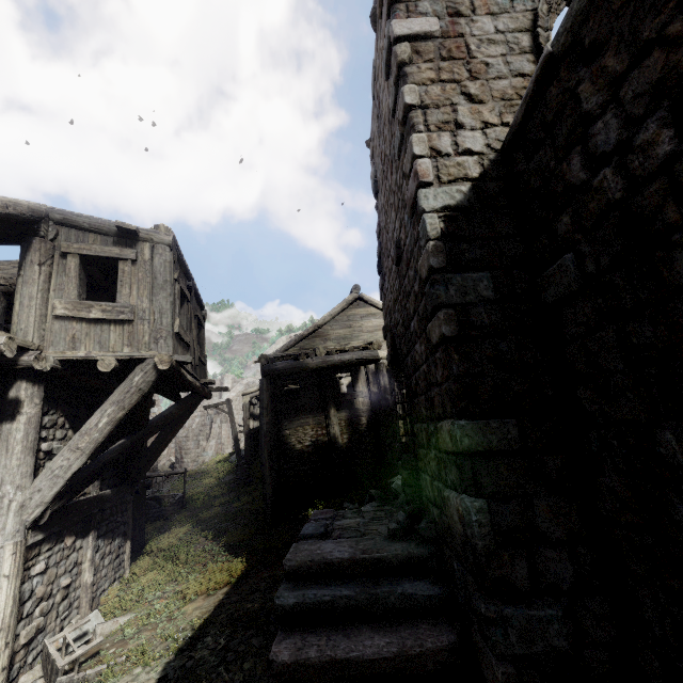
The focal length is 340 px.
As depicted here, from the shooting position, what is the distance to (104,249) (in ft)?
22.5

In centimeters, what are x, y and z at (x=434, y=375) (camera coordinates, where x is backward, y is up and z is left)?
(-449, -44, -123)

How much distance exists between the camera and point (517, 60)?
15.9 feet

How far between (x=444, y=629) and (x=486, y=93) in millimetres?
7000

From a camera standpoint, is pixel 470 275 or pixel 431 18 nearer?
pixel 470 275

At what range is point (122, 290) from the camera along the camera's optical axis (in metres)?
6.79

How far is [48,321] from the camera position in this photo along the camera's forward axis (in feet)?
20.9

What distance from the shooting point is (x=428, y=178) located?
4.33 meters

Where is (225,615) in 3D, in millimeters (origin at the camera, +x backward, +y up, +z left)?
(-6426, -5151, 2179)

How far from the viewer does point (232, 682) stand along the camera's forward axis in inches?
185

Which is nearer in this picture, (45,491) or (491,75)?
(491,75)

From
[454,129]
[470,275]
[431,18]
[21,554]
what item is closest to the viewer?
[470,275]

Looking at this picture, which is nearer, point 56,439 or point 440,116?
point 440,116

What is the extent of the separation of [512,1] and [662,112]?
183 inches

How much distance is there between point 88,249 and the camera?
268 inches

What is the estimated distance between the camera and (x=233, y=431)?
62.7ft

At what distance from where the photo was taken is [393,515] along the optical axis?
24.6ft

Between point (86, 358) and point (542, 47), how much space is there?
8859 mm

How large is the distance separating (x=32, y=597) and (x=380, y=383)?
1038 cm

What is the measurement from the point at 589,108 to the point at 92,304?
7.91m

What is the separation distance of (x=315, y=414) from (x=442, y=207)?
38.2 ft

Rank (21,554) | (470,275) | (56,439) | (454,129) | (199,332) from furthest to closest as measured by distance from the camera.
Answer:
(199,332)
(56,439)
(21,554)
(454,129)
(470,275)

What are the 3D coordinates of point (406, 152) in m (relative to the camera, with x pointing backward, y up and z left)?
(-5.10, 2.83, -0.96)
